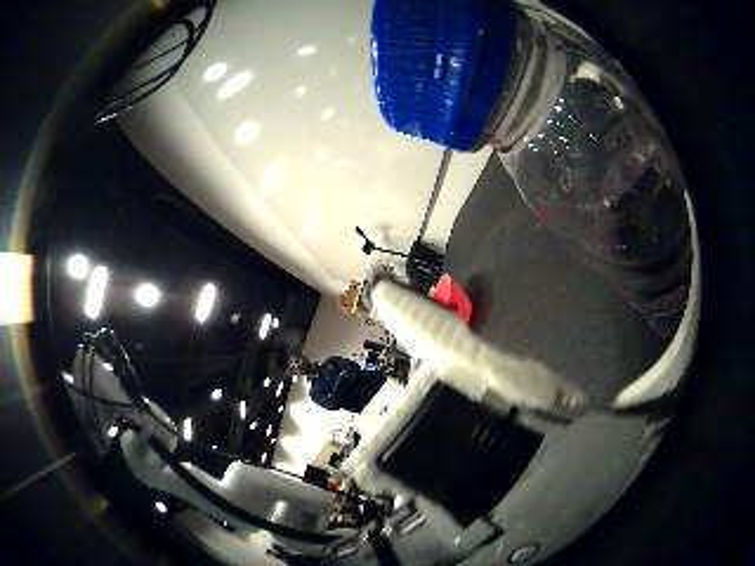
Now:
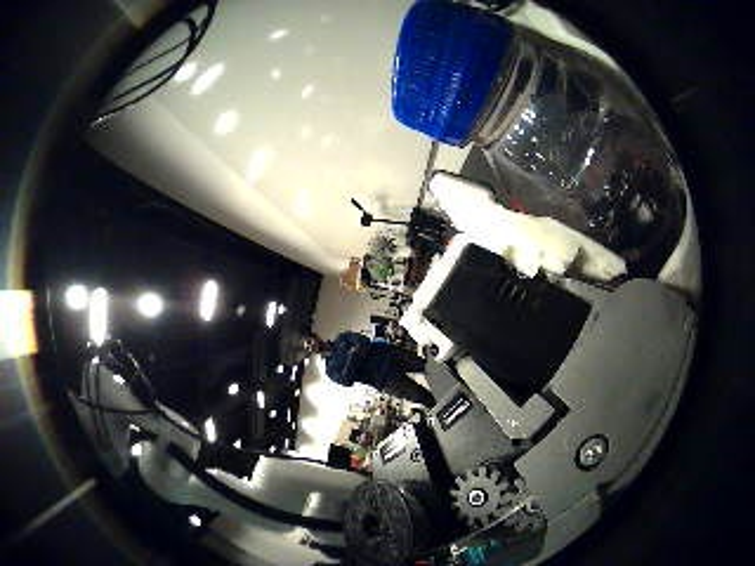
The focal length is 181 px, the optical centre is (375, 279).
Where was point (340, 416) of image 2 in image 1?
[322, 439]
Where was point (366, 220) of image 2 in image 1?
[368, 248]
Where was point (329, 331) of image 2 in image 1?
[320, 351]
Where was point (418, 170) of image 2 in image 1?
[421, 208]
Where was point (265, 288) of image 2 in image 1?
[262, 299]
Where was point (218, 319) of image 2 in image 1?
[212, 322]
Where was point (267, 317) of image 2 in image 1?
[261, 328]
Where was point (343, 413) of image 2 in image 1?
[325, 437]
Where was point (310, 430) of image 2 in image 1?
[290, 449]
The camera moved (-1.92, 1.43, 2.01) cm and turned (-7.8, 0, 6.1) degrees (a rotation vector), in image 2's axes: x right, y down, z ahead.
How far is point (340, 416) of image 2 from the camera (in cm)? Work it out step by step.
Same point in image 1: (322, 439)
Lens distortion: too large to triangulate
Depth by eye: about 553.4 cm
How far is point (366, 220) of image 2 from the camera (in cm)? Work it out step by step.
Same point in image 1: (368, 248)
Lens distortion: small
With the camera's turn undone = (368, 248) rotated by (7.8, 0, -6.1) degrees = (363, 223)
Disparity in x = 363 - 366 = -3 px, too small to triangulate
Depth by eye: about 122.9 cm
